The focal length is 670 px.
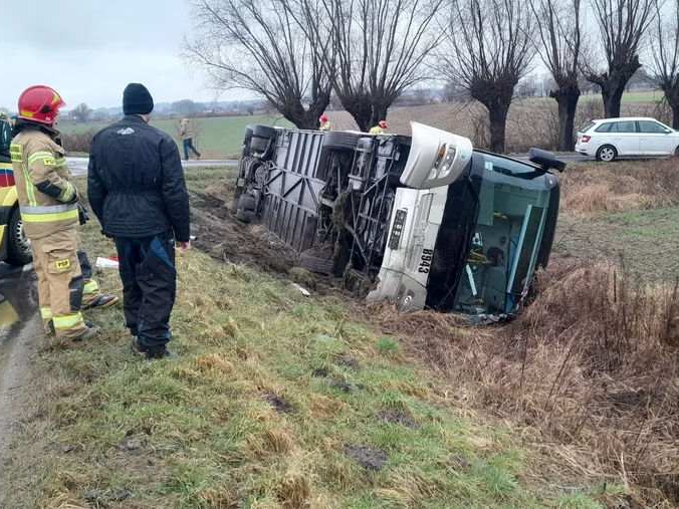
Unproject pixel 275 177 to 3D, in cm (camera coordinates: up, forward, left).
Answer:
(134, 1156, 110)

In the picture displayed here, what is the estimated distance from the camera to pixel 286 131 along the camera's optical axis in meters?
12.0

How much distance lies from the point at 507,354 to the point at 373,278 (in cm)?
181

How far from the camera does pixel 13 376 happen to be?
4.51 meters

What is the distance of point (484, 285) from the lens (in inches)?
280

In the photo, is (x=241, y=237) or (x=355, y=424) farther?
(x=241, y=237)

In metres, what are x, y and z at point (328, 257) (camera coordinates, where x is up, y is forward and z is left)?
(-0.04, 8.15, 0.13)

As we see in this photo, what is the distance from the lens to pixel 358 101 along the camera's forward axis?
27.7 meters

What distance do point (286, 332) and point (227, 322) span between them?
1.75ft

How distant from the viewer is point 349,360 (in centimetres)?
522

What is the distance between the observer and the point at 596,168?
772 inches

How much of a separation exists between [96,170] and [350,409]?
2236 mm

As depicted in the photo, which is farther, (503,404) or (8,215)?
(8,215)

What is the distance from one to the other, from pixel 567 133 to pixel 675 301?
23.2m

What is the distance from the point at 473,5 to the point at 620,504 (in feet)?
83.0

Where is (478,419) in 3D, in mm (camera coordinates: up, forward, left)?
(-1158, 4646, -979)

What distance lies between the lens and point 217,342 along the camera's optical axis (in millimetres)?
4984

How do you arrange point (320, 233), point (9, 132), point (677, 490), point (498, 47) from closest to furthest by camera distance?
1. point (677, 490)
2. point (9, 132)
3. point (320, 233)
4. point (498, 47)

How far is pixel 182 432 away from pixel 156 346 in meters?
1.05

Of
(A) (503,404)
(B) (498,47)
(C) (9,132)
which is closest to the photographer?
(A) (503,404)

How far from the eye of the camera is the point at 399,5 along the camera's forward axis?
26.7 m

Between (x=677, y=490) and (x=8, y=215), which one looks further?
(x=8, y=215)

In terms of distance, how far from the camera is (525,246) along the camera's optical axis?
7.00m
